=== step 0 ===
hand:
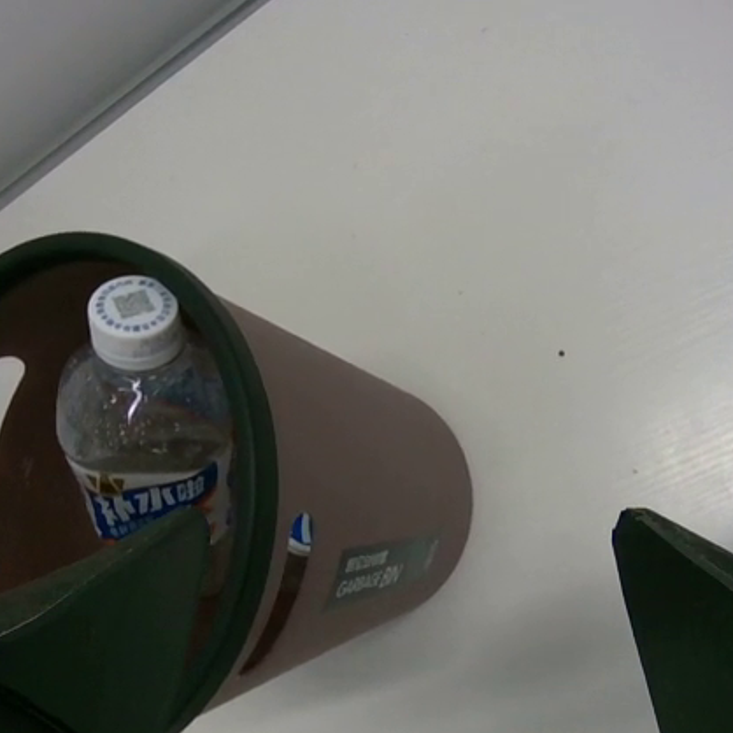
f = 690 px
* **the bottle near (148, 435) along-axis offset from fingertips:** 8.5 cm
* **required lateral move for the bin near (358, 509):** Left
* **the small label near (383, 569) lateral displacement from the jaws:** 1.4 cm left
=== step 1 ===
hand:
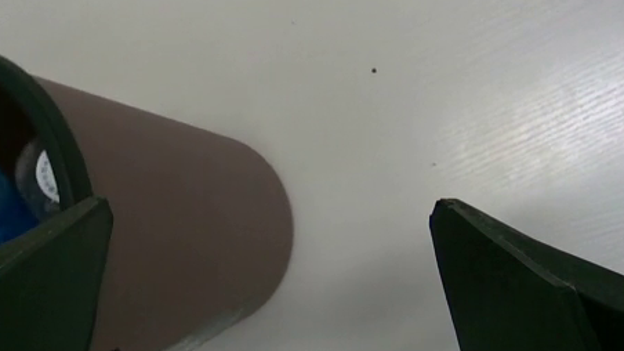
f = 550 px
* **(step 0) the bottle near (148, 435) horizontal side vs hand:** Left
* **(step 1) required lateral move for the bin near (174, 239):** Left
